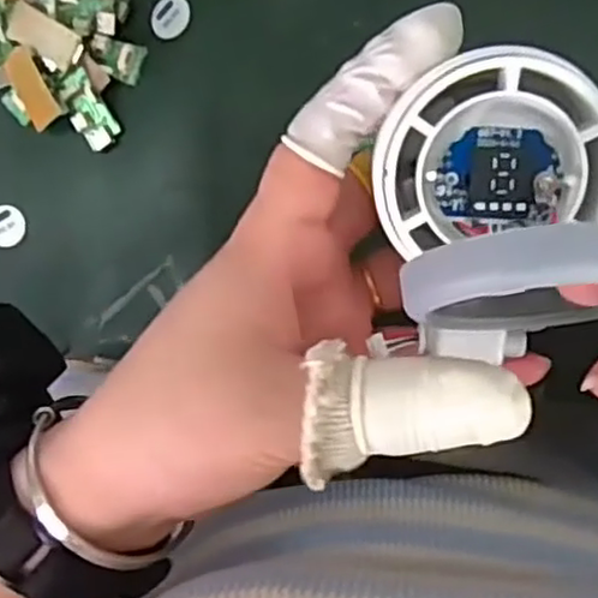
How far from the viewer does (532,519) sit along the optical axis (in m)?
0.305

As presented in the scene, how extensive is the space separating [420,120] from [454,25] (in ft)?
0.128

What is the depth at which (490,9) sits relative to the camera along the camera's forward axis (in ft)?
1.026

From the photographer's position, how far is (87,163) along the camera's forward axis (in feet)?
1.043

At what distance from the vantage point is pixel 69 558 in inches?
8.95

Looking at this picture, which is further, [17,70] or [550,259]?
[17,70]

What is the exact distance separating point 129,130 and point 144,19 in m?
0.044

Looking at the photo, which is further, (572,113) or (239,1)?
(239,1)

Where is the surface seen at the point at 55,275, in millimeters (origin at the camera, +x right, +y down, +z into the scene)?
(-100, -9, 318)

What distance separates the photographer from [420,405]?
0.608 feet

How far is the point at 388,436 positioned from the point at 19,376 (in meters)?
0.121

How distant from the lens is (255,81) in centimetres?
31.1

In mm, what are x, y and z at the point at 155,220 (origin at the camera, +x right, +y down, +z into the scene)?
(-58, -32, 317)

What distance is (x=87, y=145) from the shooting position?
318 millimetres

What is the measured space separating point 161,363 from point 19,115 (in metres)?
0.162

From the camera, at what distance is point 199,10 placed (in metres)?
0.311

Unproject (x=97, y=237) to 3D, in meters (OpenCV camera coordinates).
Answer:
(-0.082, -0.025, 0.317)

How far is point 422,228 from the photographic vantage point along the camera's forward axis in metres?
0.193

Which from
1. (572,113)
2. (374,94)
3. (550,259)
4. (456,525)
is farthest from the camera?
(456,525)

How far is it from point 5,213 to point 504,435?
232 mm

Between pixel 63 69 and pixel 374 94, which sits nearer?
pixel 374 94

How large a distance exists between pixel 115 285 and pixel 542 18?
0.643ft

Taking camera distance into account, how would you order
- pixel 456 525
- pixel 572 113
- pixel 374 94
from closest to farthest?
pixel 572 113, pixel 374 94, pixel 456 525
